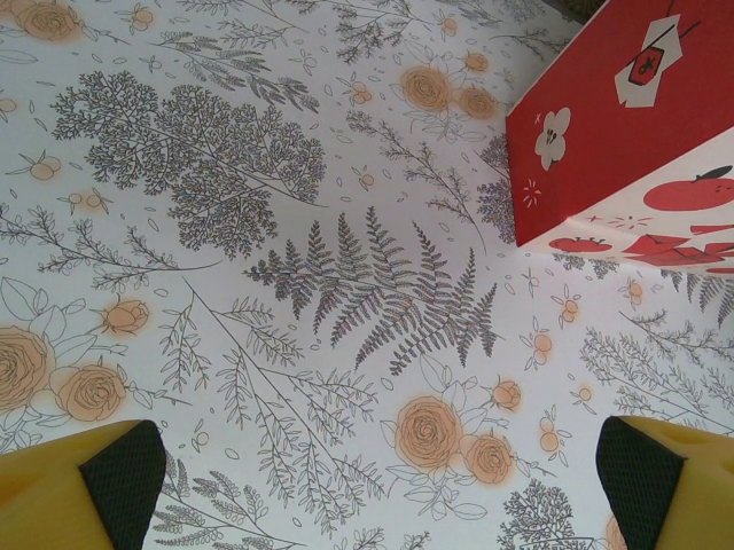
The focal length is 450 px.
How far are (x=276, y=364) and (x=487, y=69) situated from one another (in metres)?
0.278

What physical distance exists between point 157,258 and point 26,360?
0.250ft

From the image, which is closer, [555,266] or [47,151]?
[47,151]

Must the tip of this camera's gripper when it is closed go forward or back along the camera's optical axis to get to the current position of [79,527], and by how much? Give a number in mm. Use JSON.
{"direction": "back", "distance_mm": 23}

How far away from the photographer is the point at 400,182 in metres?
0.298

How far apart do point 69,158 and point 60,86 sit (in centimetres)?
4.7

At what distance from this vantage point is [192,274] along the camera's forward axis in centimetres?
24.4

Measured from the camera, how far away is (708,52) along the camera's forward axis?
0.585 feet

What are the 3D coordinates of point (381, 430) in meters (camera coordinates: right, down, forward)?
(0.006, 0.086, 0.249)

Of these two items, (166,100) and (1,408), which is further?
(166,100)

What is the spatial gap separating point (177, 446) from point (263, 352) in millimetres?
61

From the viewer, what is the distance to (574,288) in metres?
0.313

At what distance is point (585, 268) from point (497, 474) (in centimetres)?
15.8

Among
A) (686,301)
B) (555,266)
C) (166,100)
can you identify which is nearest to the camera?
(166,100)

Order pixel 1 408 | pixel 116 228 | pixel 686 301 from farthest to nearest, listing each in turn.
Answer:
pixel 686 301, pixel 116 228, pixel 1 408

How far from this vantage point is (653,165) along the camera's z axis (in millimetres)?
202

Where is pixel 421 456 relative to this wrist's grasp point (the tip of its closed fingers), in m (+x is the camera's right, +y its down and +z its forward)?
(0.027, 0.067, 0.157)

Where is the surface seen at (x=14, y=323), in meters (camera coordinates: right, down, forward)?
(-0.173, 0.023, 0.215)

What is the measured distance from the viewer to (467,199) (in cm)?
30.9

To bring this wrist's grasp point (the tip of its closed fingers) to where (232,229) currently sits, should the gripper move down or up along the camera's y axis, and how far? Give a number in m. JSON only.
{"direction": "up", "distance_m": 0.061}

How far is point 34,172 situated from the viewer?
0.779 ft

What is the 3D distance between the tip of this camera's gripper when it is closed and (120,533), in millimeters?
51

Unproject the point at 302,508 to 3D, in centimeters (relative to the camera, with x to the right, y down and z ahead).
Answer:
(-3.5, 11.9, 22.6)

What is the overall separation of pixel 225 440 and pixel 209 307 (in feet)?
0.229

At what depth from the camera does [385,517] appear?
0.236 metres

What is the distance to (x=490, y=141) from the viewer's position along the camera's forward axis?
0.330m
